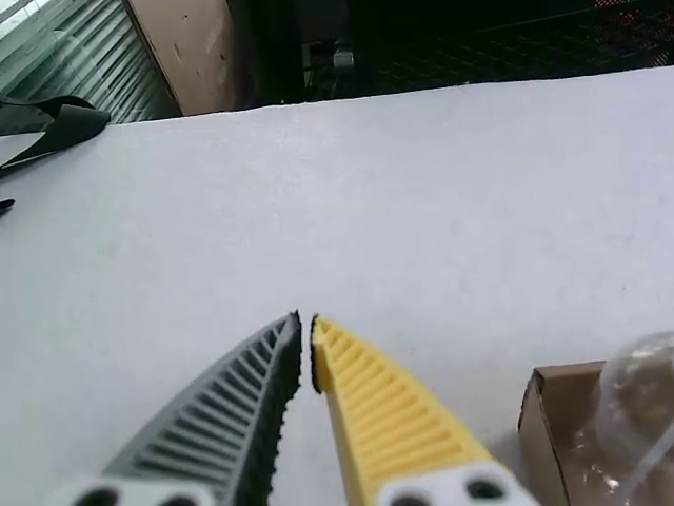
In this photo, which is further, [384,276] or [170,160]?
[170,160]

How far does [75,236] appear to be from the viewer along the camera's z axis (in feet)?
1.236

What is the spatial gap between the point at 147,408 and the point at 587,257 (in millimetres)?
252

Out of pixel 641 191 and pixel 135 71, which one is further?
pixel 135 71

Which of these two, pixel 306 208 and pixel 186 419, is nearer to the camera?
pixel 186 419

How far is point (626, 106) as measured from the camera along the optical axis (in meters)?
0.341

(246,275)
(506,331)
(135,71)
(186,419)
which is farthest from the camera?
(135,71)

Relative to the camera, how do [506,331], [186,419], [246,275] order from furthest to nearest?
[246,275]
[506,331]
[186,419]

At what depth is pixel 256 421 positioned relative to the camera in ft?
0.305

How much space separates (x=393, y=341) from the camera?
0.253m

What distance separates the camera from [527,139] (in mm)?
342

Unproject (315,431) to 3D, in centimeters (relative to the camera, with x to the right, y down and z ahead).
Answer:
(-0.9, 8.4, 22.8)

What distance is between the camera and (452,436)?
0.293 feet

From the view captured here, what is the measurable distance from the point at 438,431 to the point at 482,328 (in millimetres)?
166

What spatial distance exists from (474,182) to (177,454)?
0.281 m

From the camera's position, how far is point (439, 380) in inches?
9.17

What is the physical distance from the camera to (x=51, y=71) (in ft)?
2.992

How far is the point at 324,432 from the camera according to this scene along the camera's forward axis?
0.226m

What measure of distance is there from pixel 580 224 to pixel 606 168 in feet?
0.177

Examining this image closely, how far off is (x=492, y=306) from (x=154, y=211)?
10.50 inches

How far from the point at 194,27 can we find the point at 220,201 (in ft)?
3.053

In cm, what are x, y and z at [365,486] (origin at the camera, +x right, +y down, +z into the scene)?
(0.5, 3.9, 8.1)

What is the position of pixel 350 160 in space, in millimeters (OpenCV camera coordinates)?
(12, -74, 371)
